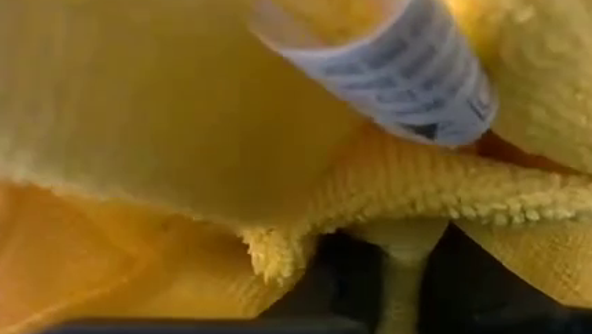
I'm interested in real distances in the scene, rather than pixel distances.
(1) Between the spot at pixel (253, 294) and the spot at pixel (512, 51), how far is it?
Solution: 5.9cm
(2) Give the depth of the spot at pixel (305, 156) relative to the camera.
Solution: 7.4cm
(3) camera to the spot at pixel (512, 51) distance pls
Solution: 6.4cm
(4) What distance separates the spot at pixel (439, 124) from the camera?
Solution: 6.5cm
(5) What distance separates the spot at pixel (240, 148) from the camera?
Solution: 6.9cm
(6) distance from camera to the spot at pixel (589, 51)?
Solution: 6.6cm
